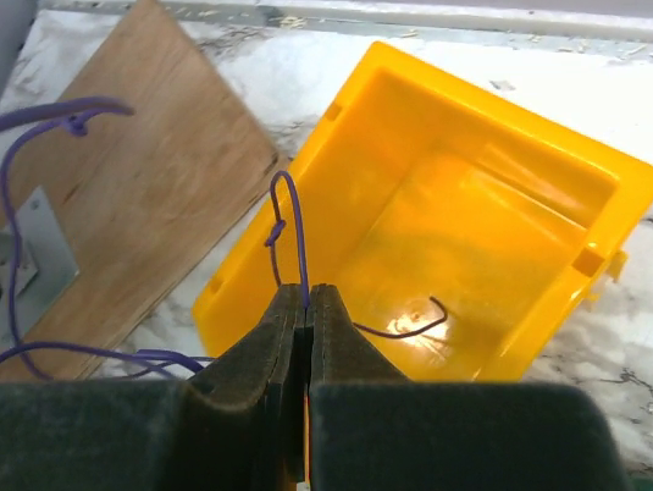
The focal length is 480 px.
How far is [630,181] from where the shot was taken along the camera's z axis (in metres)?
0.14

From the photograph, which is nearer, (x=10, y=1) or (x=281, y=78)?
(x=281, y=78)

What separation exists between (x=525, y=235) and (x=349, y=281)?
92 mm

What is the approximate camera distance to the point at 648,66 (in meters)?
0.22

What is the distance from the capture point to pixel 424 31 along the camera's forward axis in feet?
0.91

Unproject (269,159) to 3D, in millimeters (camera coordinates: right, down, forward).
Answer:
(-35, -52, 290)

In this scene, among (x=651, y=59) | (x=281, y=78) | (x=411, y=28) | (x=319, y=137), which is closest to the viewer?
(x=319, y=137)

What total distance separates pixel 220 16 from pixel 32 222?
0.22m

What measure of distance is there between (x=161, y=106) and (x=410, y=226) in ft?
0.69

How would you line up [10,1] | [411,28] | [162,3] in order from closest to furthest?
[411,28] < [162,3] < [10,1]

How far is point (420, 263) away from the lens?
9.64 inches

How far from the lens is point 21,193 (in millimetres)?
402

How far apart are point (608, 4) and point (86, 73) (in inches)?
15.05

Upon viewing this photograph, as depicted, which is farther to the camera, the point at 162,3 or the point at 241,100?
the point at 162,3

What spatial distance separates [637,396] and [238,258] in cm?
17.4

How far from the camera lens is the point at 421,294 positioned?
0.24 metres

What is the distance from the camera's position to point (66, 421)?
3.3cm

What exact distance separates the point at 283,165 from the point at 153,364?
156 mm

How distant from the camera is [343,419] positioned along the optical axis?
0.106 ft

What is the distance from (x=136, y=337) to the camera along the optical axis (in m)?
0.33

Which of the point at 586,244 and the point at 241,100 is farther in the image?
the point at 241,100

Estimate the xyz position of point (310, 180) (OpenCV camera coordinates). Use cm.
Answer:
(-0.7, -2.7, 20.1)

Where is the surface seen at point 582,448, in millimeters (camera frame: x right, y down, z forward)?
(17, 13, 31)
